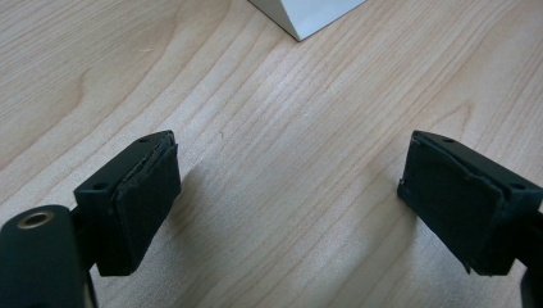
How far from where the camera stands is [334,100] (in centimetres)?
11.6

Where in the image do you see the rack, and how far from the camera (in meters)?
(307, 16), 0.128 meters

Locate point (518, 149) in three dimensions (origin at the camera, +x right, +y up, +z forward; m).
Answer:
(0.096, 0.002, 0.108)

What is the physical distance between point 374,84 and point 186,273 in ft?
0.342

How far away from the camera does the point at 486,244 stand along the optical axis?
0.066 meters

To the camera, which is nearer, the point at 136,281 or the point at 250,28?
the point at 136,281

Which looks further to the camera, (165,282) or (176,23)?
(176,23)

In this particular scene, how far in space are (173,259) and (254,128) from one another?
0.180ft

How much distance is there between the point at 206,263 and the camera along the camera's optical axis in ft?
0.297

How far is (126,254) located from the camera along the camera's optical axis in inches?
2.57

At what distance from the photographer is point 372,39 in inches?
5.13

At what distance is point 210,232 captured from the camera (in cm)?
9.5

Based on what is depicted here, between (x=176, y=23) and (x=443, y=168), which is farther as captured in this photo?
(x=176, y=23)

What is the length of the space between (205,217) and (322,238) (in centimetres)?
4.1

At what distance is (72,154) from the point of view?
0.348 ft

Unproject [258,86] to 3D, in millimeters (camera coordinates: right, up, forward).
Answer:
(-6, 29, 119)

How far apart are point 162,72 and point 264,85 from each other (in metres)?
0.046

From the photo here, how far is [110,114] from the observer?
0.372ft
